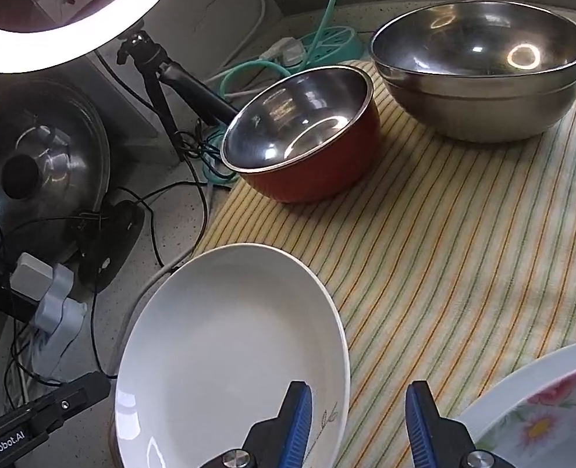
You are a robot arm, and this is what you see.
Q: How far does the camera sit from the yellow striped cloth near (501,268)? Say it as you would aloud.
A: Six inches
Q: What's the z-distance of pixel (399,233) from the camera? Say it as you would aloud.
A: Eight inches
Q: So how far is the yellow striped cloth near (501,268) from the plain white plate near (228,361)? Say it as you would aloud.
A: Seven inches
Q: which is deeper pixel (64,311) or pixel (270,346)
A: Pixel (64,311)
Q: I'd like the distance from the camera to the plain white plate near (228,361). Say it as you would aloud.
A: Nine inches
